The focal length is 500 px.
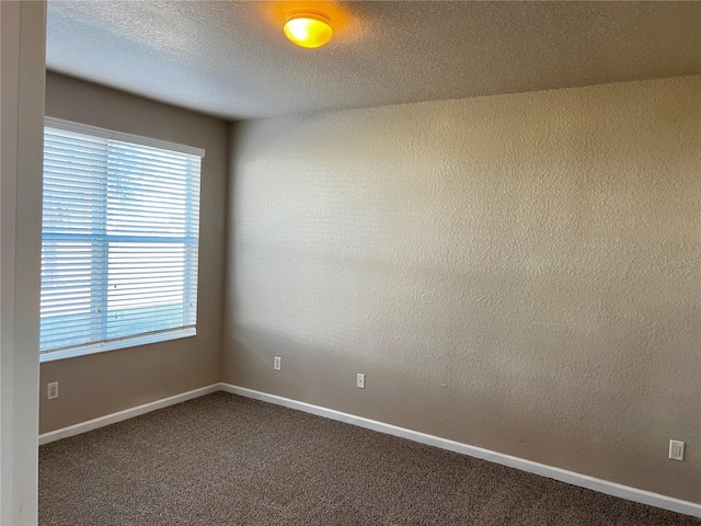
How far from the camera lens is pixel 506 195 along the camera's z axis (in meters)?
3.21

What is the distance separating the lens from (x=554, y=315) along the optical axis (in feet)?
10.1

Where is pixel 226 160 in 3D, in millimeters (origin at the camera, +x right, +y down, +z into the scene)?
(-1111, -915, 4480)

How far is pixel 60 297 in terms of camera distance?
3.30 m

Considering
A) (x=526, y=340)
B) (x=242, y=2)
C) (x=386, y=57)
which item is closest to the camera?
(x=242, y=2)

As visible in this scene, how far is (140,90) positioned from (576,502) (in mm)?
3807

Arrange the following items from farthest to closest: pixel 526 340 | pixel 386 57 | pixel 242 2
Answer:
pixel 526 340 → pixel 386 57 → pixel 242 2

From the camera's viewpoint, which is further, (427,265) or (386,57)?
(427,265)

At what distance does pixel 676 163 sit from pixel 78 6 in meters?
3.03

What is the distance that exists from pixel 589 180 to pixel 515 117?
2.00 feet

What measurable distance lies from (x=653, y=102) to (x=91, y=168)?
3.51m

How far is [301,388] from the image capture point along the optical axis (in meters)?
4.12

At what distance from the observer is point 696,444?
107 inches

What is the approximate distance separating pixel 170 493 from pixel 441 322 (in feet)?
6.46

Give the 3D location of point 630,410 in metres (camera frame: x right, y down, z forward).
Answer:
(1.60, 0.84, 2.87)

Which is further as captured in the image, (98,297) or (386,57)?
(98,297)

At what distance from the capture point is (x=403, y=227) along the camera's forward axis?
11.8 feet

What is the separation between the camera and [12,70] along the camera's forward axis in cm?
115

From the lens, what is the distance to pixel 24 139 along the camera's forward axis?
3.89ft

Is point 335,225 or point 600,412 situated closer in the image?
point 600,412

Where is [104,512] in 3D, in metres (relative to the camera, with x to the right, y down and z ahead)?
(-1.25, 1.26, 2.54)

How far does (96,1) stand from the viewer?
2078 millimetres

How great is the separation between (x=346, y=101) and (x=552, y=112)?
138 cm
